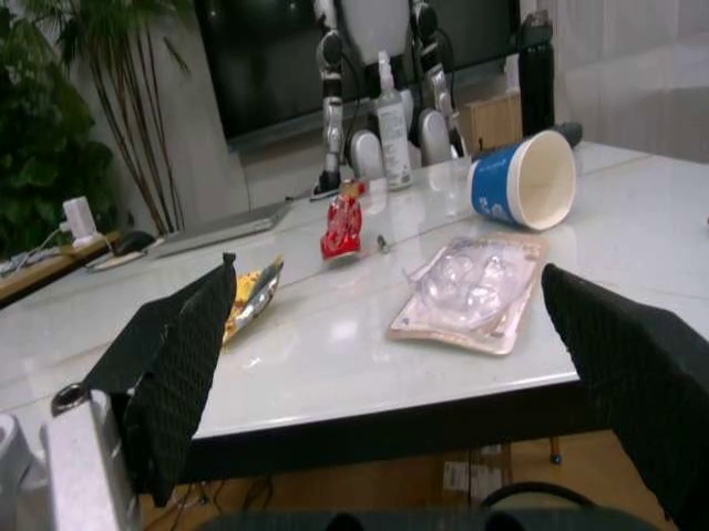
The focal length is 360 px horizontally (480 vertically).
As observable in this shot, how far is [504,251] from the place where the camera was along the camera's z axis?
37.9cm

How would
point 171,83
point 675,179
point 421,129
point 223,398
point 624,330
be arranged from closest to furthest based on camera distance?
1. point 624,330
2. point 223,398
3. point 675,179
4. point 421,129
5. point 171,83

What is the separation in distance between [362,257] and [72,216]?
68.26 inches

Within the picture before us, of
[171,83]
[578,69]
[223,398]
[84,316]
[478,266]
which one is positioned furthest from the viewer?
[171,83]

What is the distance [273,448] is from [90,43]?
2758 mm

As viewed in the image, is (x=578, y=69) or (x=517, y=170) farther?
(x=578, y=69)

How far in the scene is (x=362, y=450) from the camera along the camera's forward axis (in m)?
0.274

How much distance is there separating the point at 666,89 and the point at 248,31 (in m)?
2.186

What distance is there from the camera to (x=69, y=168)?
2.434 metres

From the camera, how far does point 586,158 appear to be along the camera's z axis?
2.103 feet

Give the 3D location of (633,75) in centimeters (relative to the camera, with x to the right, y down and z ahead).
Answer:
(108.8, -56.3, 138.8)

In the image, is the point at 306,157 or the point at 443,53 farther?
the point at 306,157

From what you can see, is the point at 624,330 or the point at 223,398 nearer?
the point at 624,330

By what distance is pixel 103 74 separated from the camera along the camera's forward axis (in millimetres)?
2338

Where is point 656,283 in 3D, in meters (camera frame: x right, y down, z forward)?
(0.241, 0.009, 0.284)

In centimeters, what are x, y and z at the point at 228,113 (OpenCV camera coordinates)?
(-85.8, -80.7, 247.6)

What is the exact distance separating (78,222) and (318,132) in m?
1.480

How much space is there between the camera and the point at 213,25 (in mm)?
2336

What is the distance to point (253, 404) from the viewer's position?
28.5cm

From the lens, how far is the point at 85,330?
1.764 feet

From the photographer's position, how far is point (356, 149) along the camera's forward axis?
1.080 metres

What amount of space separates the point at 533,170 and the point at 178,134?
280.7cm

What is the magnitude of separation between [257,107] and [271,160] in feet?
1.025
